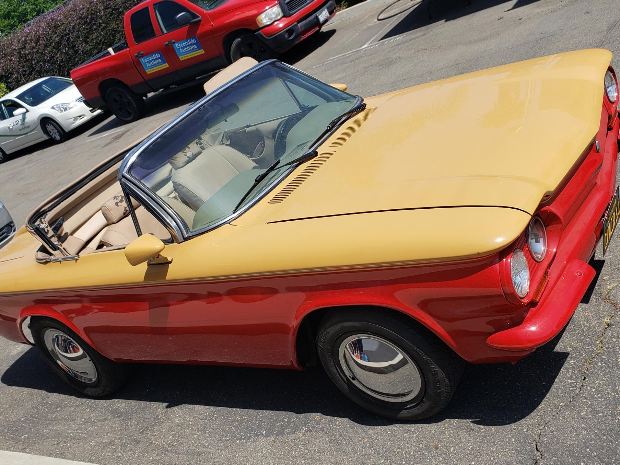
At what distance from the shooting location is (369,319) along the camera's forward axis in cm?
276

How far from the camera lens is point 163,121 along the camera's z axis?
1159cm

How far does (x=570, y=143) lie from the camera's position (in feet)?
9.36

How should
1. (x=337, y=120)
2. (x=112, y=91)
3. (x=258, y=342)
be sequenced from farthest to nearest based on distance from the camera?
(x=112, y=91) > (x=337, y=120) > (x=258, y=342)

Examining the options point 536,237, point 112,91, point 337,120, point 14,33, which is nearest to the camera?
point 536,237

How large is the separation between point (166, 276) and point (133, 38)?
33.8 feet

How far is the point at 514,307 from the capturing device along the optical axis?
247 centimetres

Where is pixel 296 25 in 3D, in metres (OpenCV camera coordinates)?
(-0.24, -3.56, 11.20)

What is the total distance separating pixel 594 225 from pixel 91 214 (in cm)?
303

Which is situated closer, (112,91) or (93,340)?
(93,340)

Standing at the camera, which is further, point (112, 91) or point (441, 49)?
point (112, 91)

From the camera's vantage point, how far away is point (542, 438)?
8.95ft

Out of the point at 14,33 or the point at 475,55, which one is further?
the point at 14,33

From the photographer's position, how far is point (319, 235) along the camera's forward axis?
277cm

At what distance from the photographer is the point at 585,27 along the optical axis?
24.4 feet

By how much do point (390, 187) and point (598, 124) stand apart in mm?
1069

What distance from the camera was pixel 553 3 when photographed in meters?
8.96

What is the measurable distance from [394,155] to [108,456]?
2.31 meters

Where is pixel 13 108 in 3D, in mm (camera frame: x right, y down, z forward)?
(-6915, -2886, 15153)

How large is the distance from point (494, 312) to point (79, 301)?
2.40 metres

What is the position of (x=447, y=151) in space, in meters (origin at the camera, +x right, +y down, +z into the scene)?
(0.64, -0.38, 3.02)

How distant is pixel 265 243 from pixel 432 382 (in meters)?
0.95

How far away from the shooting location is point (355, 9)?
1380 centimetres
